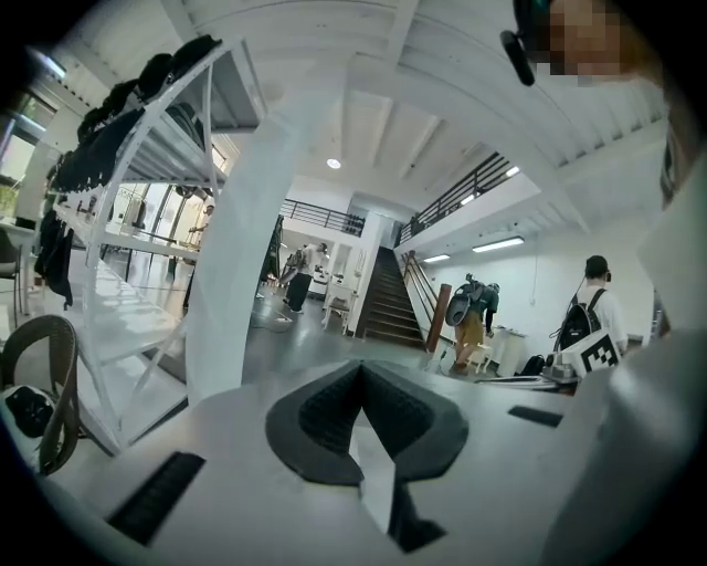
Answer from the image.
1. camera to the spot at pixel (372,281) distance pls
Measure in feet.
8.8
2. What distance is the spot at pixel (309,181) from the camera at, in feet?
21.6
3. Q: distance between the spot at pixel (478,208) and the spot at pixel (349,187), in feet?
18.8
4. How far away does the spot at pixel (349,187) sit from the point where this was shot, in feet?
21.9
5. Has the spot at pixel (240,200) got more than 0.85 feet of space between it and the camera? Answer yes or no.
yes
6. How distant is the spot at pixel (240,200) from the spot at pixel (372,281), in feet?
7.4
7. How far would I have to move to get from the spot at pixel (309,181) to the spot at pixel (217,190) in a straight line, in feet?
24.1
